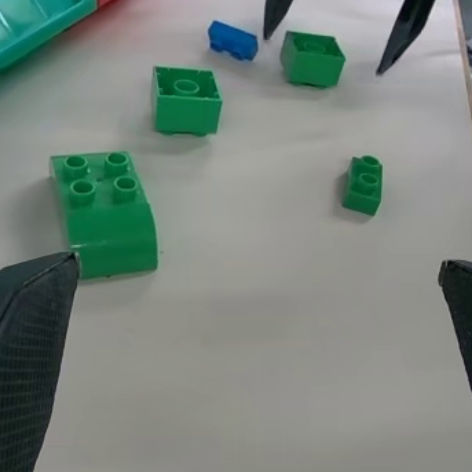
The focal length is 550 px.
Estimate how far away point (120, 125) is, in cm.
24.9
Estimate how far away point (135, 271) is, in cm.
18.6
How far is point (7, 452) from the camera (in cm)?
6.9
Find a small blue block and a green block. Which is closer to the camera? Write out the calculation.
Small blue block: at (230, 39), depth ≈ 31.1 cm
Green block: at (105, 207), depth ≈ 18.2 cm
Compare the depths: 18.2 < 31.1
Answer: green block
